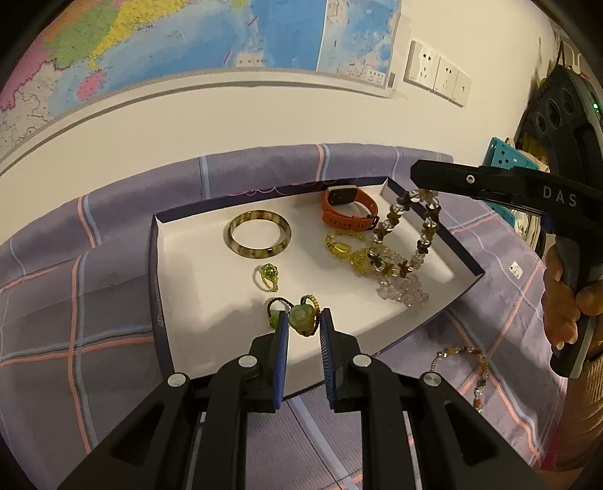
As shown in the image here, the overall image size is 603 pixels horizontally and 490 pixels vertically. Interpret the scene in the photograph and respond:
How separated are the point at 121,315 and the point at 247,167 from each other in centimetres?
22.4

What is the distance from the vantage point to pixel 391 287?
0.661 ft

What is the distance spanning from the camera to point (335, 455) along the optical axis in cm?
10.8

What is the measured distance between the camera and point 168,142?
21.6cm

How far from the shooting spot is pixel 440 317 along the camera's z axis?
0.619 ft

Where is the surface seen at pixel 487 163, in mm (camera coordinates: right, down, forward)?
(705, -367, 610)

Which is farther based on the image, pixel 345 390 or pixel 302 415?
pixel 302 415

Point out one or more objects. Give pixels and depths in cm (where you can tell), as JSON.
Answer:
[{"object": "flower-bead bracelet", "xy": [411, 234]}, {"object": "blue basket", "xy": [507, 153]}, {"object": "orange watch band", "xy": [349, 214]}, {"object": "thin beaded chain", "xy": [469, 368]}, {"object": "amber bangle", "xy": [259, 238]}, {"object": "white tray", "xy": [211, 302], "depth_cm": 17.1}]

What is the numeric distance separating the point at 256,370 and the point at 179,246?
0.558 ft

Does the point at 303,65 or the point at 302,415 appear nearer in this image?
the point at 302,415

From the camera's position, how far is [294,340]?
16.1 centimetres

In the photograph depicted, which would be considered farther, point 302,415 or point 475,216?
point 475,216

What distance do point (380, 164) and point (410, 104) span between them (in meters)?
0.146

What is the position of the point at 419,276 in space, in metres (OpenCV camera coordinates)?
(0.122, 0.017, 0.218)

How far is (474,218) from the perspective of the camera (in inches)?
12.86

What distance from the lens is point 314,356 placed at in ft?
0.506

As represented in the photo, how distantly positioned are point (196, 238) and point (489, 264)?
1.241ft

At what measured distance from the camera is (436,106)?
0.349m
